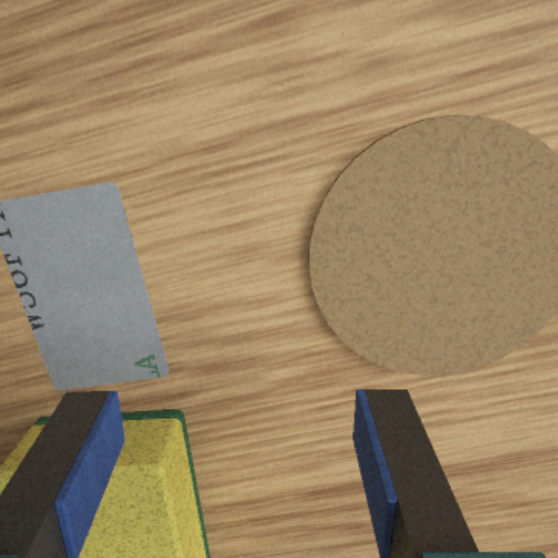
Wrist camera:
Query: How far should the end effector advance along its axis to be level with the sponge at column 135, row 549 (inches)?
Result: 1.1
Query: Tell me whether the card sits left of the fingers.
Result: yes
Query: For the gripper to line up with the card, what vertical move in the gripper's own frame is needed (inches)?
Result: up by 0.5
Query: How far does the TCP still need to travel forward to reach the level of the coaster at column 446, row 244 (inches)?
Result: 2.5
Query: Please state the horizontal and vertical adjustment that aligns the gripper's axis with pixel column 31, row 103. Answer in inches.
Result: left by 3.0, up by 3.2
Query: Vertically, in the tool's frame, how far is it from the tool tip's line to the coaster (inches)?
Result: up by 1.3
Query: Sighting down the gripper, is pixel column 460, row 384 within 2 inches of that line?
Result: no
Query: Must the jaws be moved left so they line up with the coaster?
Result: no
